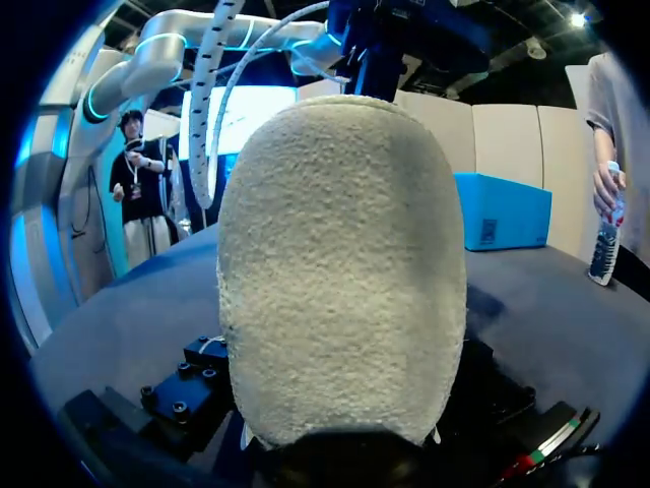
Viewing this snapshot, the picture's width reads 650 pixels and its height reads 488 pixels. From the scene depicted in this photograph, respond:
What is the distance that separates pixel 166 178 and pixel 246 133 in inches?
52.68

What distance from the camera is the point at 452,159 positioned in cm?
185.0

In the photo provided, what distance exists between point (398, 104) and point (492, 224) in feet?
6.507

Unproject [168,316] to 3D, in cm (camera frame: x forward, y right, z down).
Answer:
(15.8, -17.5, 6.8)

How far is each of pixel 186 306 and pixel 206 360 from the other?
160mm

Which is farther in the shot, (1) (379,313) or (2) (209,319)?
(2) (209,319)

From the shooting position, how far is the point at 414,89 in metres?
3.638

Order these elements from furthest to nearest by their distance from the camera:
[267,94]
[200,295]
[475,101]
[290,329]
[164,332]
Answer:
[475,101] > [267,94] > [200,295] > [164,332] > [290,329]

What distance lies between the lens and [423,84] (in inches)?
139.33

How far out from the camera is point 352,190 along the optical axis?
52 millimetres

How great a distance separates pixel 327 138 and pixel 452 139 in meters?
2.380

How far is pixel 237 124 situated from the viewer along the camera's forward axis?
1431mm

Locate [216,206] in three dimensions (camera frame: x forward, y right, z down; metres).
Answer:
(1.893, -1.247, -0.442)

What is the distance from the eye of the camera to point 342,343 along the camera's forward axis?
4.7 centimetres

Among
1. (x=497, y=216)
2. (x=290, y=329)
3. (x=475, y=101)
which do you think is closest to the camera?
(x=290, y=329)

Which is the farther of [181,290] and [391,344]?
[181,290]

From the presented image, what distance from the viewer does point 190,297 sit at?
0.653 ft

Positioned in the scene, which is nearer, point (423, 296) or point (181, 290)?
point (423, 296)

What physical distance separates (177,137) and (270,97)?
1.317m

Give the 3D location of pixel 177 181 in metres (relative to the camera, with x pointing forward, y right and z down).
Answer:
(1.861, -1.879, -0.797)

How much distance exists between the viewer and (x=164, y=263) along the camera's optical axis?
0.296 meters

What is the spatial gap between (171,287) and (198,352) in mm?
221

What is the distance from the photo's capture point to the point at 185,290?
21.5 centimetres
